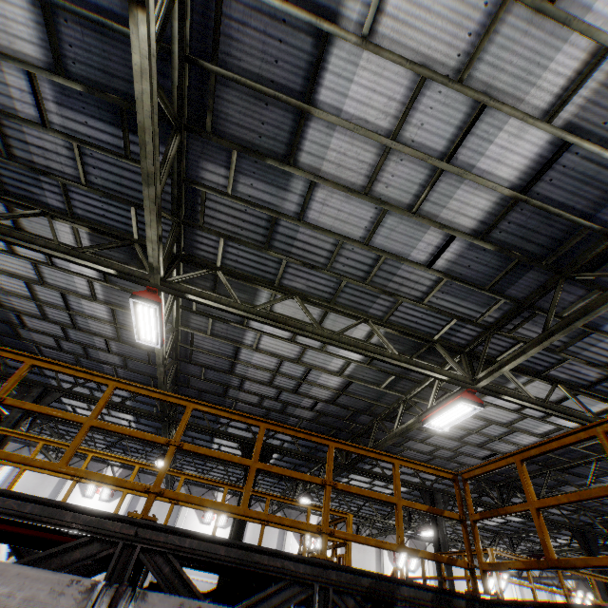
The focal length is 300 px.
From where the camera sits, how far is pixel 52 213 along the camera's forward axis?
259 inches

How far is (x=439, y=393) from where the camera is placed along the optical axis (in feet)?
31.9

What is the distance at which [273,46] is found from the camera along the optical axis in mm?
4191

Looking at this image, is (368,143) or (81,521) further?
(368,143)

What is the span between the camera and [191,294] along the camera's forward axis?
632 centimetres

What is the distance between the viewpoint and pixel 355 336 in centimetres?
832

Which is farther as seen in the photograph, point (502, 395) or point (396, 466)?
point (502, 395)

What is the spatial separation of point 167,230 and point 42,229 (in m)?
3.24

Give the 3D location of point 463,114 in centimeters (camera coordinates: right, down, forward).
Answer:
(232, -276, 443)

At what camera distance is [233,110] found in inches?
190

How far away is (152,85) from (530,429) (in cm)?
1377

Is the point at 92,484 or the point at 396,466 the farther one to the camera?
the point at 92,484

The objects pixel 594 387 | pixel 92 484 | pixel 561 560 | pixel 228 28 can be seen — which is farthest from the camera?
pixel 594 387

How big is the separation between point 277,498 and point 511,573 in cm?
3262

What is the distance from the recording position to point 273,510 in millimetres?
22078

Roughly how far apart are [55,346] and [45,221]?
622 cm

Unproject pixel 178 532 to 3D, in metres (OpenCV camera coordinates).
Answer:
(-1.29, 2.34, 3.11)

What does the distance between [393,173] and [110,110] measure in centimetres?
487

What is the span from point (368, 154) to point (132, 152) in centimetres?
423

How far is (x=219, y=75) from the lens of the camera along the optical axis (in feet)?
14.6

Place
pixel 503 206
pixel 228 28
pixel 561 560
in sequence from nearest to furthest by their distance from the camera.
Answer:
1. pixel 561 560
2. pixel 228 28
3. pixel 503 206

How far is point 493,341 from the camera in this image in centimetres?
768

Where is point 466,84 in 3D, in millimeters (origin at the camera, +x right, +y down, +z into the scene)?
(2240, -3024, 4180)
